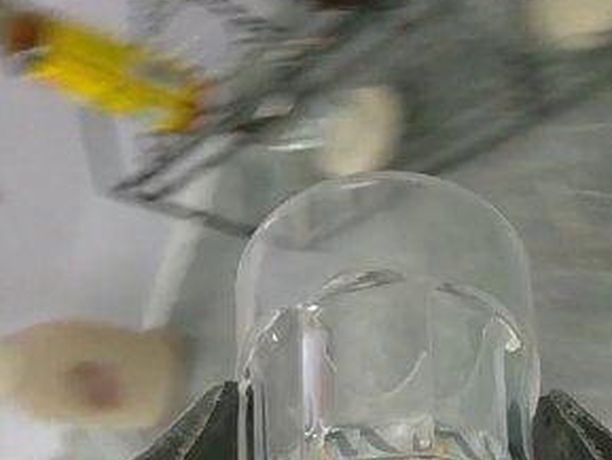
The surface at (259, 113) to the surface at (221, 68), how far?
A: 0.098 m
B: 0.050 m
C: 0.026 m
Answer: B
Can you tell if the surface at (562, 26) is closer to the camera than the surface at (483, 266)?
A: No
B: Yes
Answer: A
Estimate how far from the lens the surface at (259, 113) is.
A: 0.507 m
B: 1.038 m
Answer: A
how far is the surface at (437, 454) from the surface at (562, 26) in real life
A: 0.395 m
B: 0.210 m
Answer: A
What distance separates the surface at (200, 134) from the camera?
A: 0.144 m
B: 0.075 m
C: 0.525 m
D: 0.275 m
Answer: C
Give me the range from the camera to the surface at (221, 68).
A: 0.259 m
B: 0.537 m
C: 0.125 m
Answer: B
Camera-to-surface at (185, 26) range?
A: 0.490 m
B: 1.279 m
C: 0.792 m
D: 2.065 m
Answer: C
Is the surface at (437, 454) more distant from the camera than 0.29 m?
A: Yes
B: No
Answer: B
